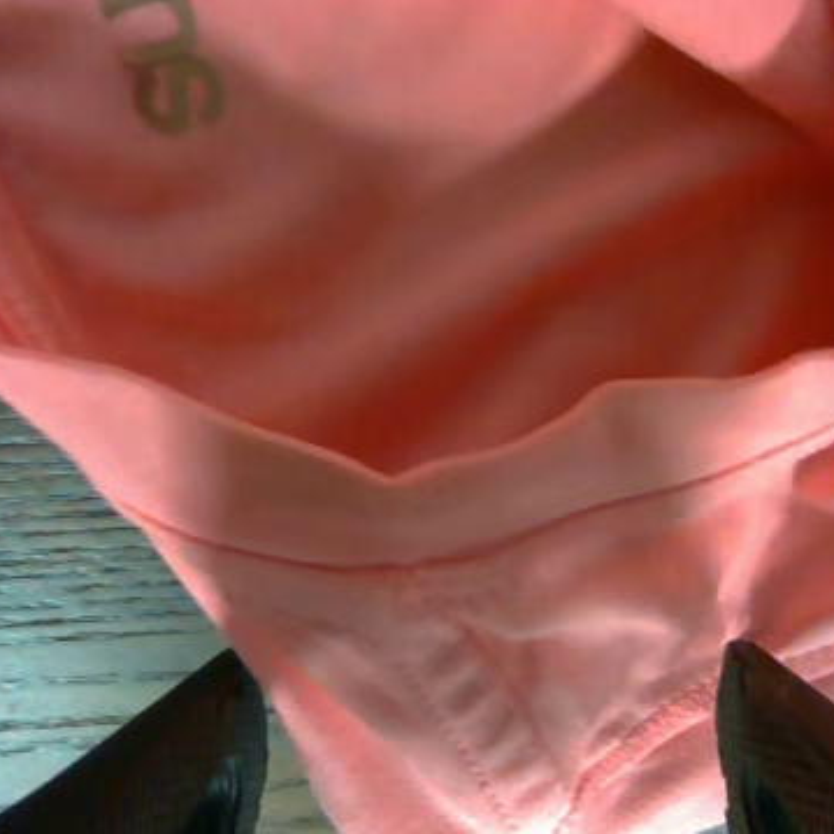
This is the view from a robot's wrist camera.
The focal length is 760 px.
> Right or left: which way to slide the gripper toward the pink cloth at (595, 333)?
right
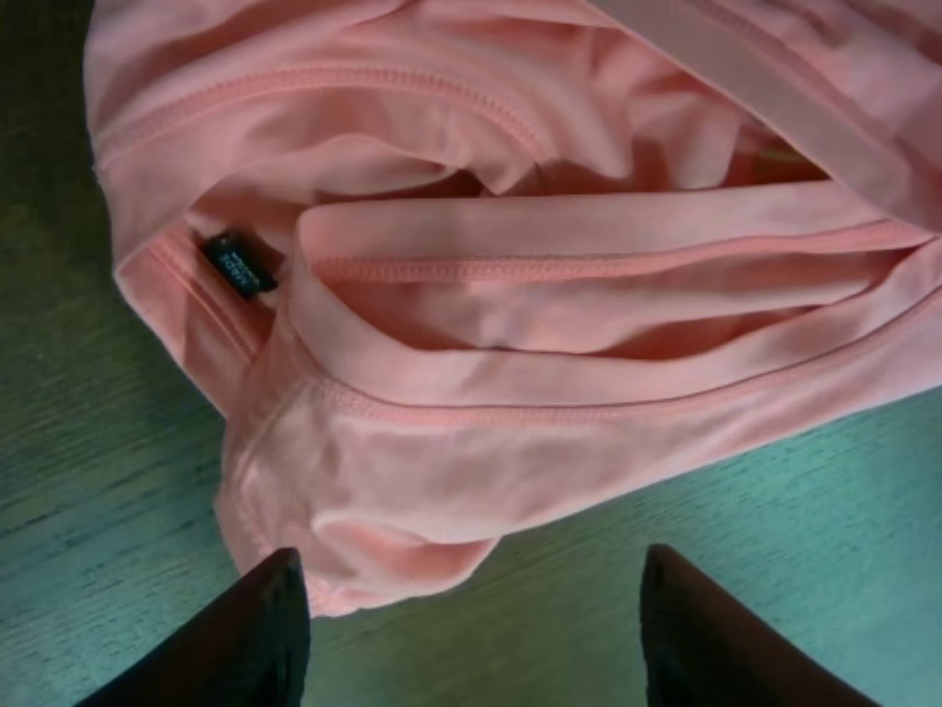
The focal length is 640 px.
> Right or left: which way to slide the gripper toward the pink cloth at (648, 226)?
right
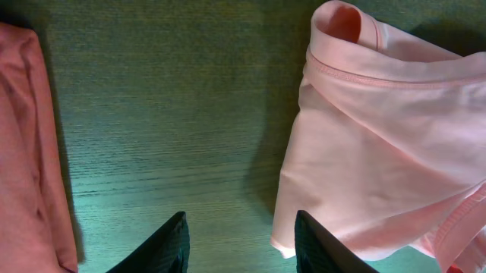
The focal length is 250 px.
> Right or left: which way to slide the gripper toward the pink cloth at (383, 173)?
right
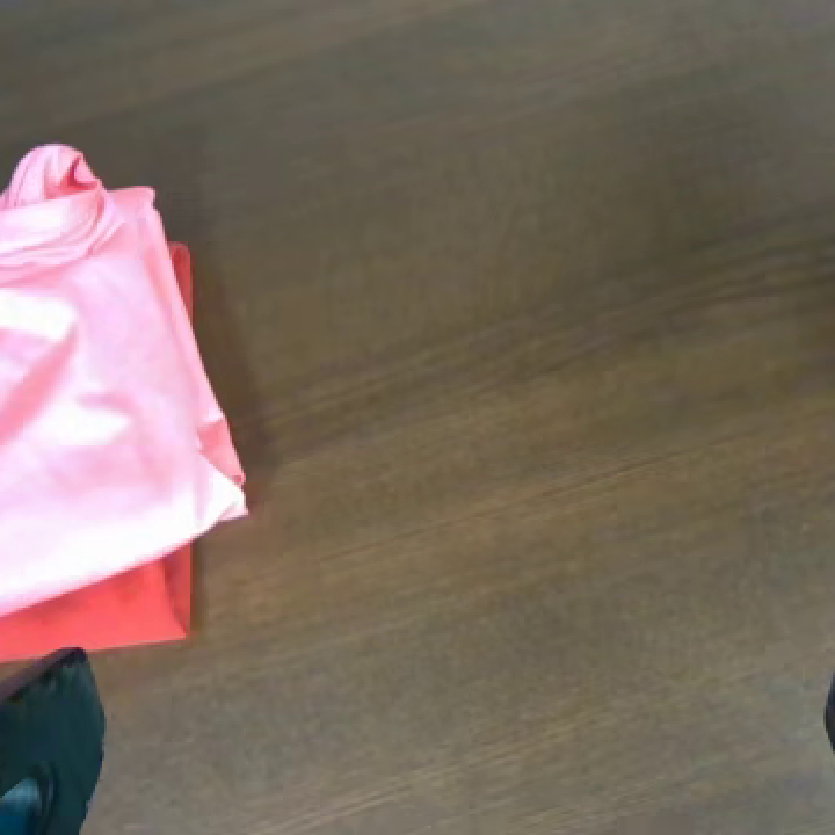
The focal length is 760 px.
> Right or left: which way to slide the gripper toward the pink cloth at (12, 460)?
left
